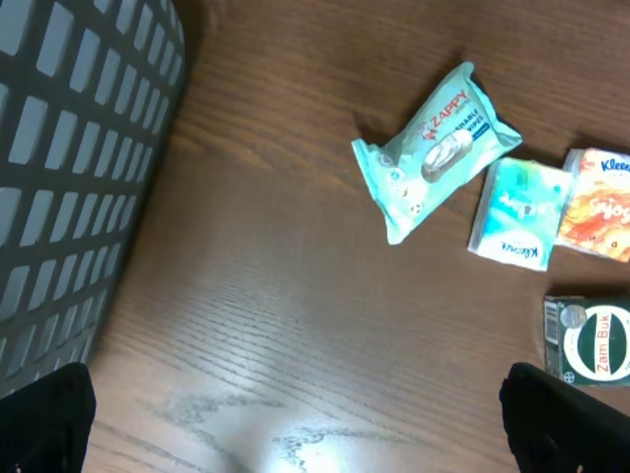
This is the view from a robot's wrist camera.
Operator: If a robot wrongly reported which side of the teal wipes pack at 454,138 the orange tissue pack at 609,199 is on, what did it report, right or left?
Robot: left
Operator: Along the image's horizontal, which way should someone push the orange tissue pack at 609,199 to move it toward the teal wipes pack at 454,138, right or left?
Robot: left
